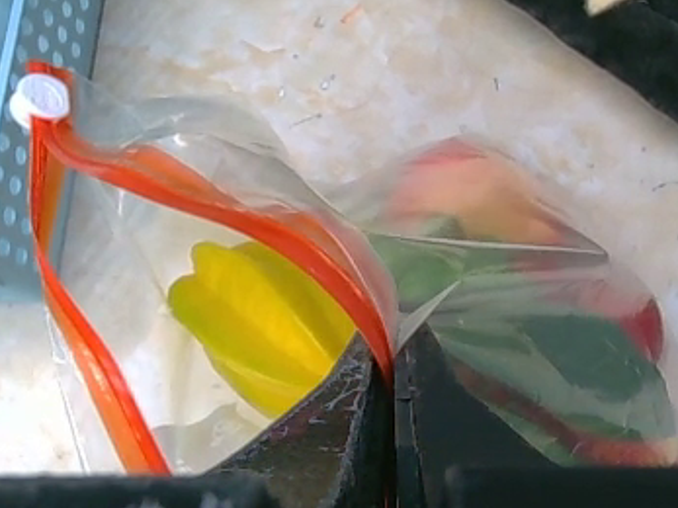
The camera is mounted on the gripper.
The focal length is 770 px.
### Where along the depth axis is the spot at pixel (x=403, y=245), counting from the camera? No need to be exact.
344 mm

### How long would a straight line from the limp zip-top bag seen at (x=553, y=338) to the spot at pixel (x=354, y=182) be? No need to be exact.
133 mm

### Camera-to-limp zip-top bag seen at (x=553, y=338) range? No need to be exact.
323 mm

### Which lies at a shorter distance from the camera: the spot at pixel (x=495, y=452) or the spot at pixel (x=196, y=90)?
The spot at pixel (x=495, y=452)

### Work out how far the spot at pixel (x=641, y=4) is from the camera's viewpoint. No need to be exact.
313 mm

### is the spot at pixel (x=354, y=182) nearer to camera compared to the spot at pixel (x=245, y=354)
No

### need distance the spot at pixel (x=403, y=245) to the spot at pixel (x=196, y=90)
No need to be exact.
161 mm

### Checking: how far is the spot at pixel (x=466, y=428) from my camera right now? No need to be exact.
89 mm

